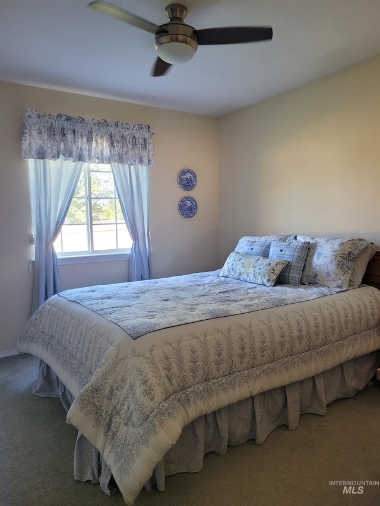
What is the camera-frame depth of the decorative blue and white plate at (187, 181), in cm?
463.3
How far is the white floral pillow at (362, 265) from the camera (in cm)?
299.4
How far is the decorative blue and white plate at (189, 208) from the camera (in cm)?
466.8
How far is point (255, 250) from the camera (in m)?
3.549
